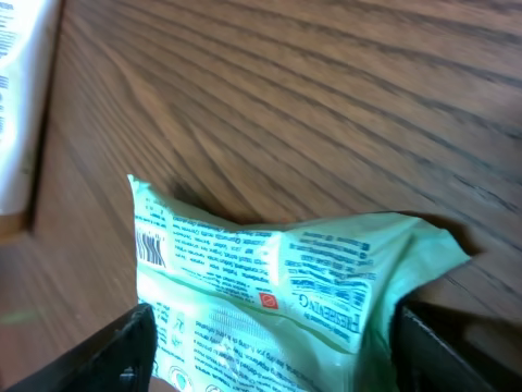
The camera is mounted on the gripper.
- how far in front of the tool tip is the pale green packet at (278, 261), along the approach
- 0.9 centimetres
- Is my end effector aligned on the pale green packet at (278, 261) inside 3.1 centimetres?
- yep
